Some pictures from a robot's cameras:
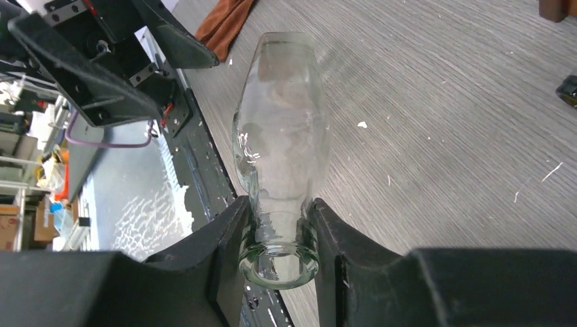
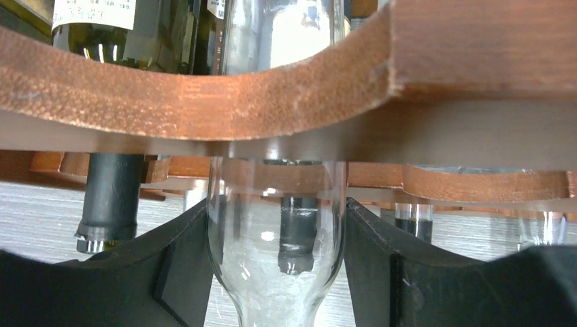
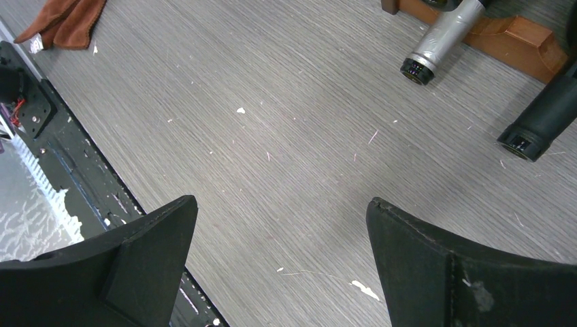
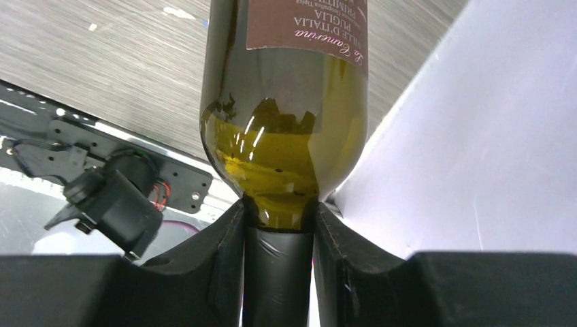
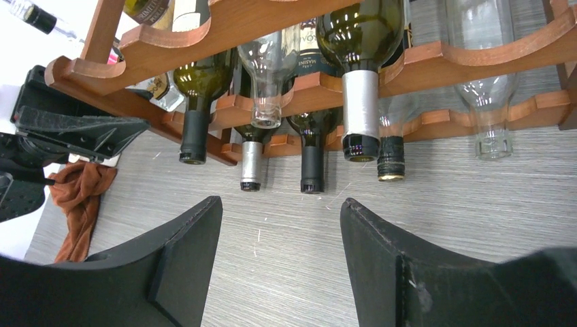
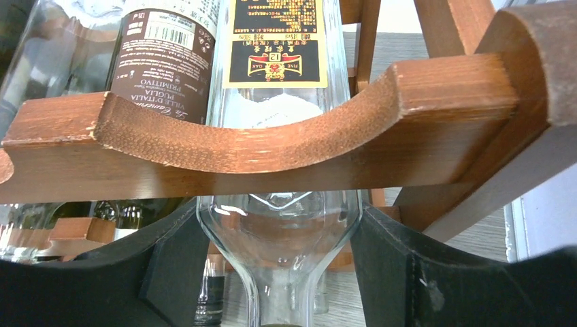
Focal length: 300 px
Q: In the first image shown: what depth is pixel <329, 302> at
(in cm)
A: Somewhere near 8.6 cm.
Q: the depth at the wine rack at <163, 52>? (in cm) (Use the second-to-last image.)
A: Somewhere near 23.1 cm.
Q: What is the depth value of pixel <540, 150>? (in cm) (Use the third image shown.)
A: Depth: 20.8 cm.
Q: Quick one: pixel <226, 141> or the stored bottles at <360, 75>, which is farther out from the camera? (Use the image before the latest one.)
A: The farther one is pixel <226, 141>.
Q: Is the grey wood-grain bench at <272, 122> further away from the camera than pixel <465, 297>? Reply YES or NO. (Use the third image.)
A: YES
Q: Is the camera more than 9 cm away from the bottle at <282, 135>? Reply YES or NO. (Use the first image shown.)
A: YES
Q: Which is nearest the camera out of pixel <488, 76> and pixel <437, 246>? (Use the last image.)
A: It's pixel <488, 76>.
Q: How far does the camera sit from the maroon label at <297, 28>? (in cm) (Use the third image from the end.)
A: About 10.1 cm from the camera.
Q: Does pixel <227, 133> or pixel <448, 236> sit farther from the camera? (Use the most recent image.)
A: The more distant is pixel <448, 236>.
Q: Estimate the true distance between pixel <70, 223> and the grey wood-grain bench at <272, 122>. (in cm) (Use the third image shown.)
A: They're about 35.8 cm apart.
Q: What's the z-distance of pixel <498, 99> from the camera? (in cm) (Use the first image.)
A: Approximately 22.8 cm.
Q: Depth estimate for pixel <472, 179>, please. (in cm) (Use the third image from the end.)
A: 29.9 cm from the camera.
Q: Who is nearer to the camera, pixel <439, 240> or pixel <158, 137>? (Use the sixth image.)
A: Pretty sure it's pixel <158, 137>.
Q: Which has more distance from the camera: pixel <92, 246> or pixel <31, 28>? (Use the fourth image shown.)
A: Farther: pixel <31, 28>
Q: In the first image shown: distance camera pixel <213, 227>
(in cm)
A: Looks like 10.0 cm.
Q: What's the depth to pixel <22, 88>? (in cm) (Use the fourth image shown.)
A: Its depth is about 32.3 cm.
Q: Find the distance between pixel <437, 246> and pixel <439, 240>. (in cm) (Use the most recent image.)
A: About 5.4 cm apart.
